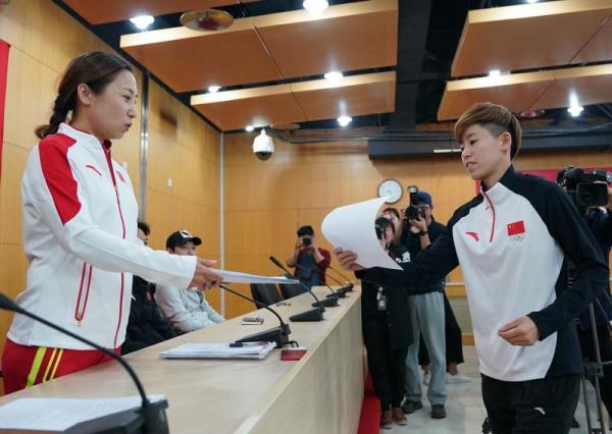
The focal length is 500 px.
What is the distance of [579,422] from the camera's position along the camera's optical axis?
10.6ft

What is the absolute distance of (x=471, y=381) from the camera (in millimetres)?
4414

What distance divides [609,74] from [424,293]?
306 cm

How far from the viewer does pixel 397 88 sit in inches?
229

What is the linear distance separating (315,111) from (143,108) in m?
1.89

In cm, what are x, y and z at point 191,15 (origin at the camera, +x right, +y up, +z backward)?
(-81, 141, -350)

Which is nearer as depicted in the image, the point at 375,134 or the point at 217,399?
the point at 217,399

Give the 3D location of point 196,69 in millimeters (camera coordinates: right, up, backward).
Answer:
(-974, 1309, -4426)

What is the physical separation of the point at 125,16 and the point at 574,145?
5780 mm

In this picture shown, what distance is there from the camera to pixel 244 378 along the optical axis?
977 mm

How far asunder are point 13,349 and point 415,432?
2.57 meters

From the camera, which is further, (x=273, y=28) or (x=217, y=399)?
(x=273, y=28)

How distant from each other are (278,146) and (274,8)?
3023 mm

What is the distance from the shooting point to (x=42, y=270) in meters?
1.08

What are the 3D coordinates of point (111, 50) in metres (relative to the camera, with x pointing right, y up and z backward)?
(-1.85, 1.59, -4.74)

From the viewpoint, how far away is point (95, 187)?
1.14 meters

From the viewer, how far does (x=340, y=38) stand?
392 centimetres

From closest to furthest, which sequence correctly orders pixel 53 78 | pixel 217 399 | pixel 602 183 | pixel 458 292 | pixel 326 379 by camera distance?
pixel 217 399 → pixel 326 379 → pixel 602 183 → pixel 53 78 → pixel 458 292

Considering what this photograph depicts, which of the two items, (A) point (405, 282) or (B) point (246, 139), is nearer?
(A) point (405, 282)

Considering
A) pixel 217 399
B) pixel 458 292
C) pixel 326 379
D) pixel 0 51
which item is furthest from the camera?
pixel 458 292

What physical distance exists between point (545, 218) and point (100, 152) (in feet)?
3.70

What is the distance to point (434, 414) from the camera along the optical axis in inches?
131

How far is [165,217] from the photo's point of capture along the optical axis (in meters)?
5.73
